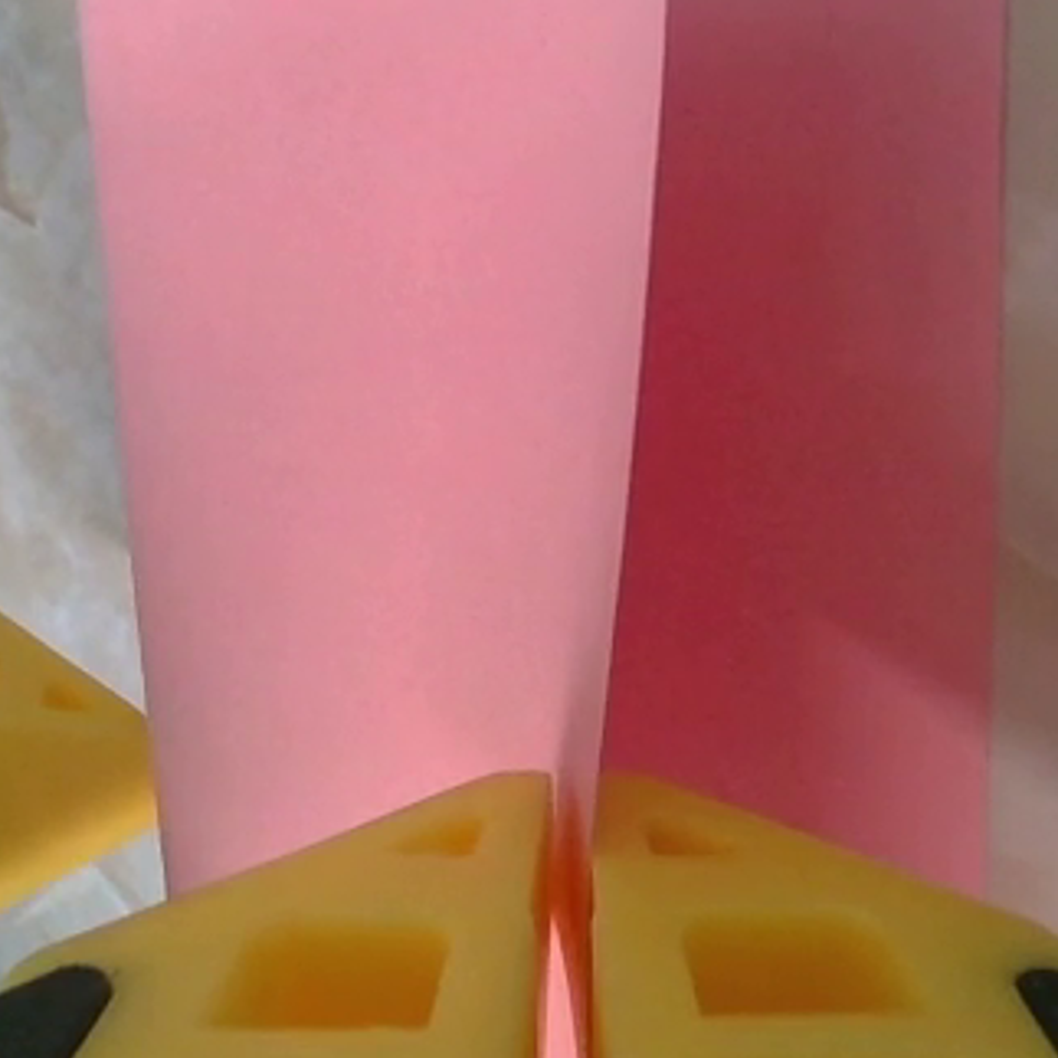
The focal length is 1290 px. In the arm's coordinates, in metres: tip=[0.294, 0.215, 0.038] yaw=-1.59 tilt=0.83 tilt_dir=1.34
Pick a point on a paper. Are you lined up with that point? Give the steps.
Paper: at (388, 185)
Going straight down, the gripper lands at: (808, 684)
Error right in the picture ≈ -0.048 m
Error up in the picture ≈ 0.039 m
Picture right, in the arm's axes = (cos(yaw), sin(yaw)) = (cos(-1.59), sin(-1.59)) = (-0.019, -1.000)
Picture up, in the arm's axes = (-sin(yaw), cos(yaw)) = (1.000, -0.019)
Move = error right · picture right + error up · picture up = -0.048 · (-0.019, -1.000) + 0.039 · (1.000, -0.019) = (0.040, 0.047) m
Target = tip + move = (0.294, 0.215) + (0.040, 0.047) = (0.334, 0.262) m
Length of the move = √(0.040² + 0.047²) = 0.062 m
Lined up (within 0.02 m)? 0.062 ≥ 0.02, so no
